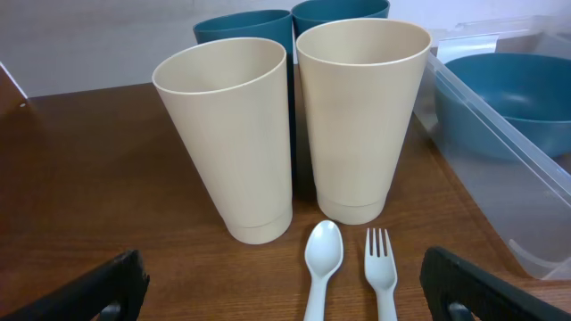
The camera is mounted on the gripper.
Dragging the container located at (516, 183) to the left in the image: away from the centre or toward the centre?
Toward the centre
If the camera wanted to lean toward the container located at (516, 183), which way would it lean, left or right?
Right
